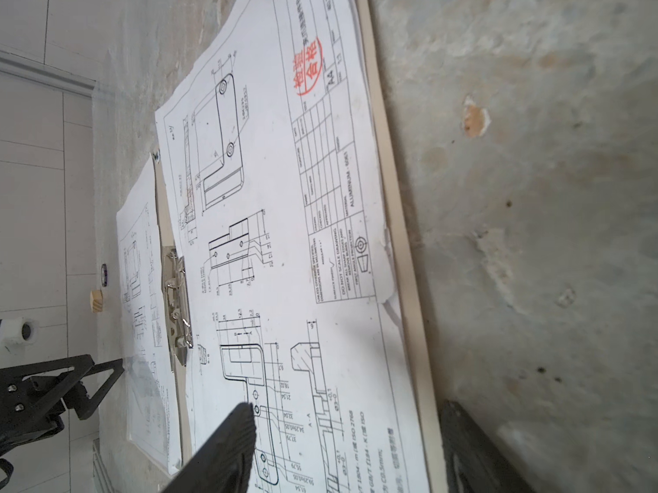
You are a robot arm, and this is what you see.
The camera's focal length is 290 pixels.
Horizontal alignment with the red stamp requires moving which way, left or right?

Left

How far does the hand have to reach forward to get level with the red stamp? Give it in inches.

About 4.2 inches

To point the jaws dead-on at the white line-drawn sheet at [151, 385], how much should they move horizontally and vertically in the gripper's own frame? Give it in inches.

Left by 8.8 inches; down by 7.7 inches

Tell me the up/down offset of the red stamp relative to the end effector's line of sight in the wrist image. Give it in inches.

Up by 4.0 inches

